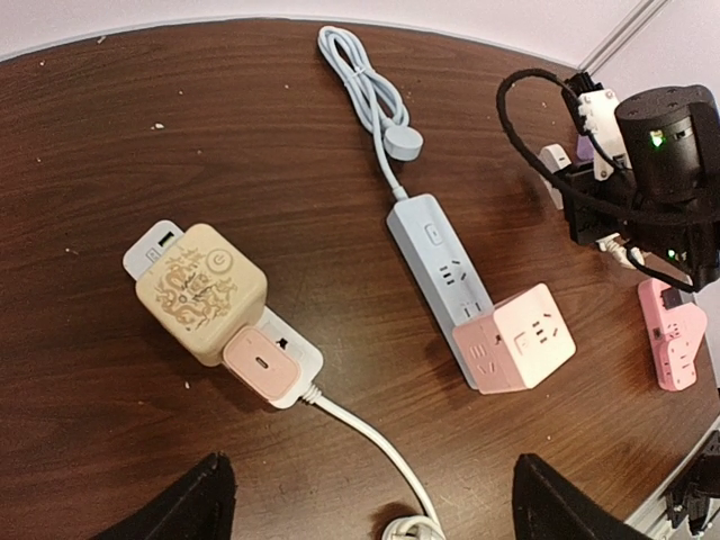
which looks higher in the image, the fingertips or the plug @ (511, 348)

The plug @ (511, 348) is higher in the image.

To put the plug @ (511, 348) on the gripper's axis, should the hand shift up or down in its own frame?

The gripper should go down.

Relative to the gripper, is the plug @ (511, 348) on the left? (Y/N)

N.

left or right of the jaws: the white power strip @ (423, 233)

I'm going with right.

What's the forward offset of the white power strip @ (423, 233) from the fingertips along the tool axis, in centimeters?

Something like 23.7 centimeters.

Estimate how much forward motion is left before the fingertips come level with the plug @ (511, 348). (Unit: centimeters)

Approx. 13.3 centimeters.

